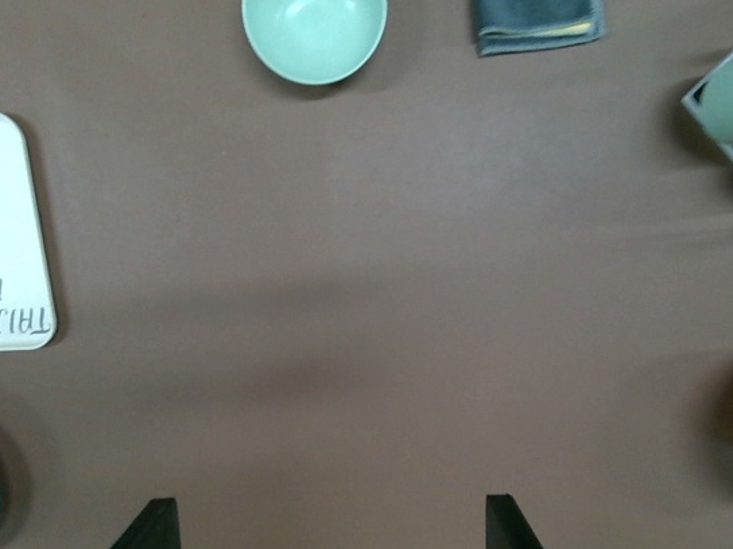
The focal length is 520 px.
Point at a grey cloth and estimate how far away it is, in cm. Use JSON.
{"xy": [539, 18], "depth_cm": 50.5}
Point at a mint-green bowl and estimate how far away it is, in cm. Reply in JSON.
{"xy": [314, 31], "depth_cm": 52.1}
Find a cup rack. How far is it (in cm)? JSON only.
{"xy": [730, 152], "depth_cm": 52.1}
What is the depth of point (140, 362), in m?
0.613
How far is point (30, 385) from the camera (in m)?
0.627
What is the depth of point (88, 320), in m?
0.607
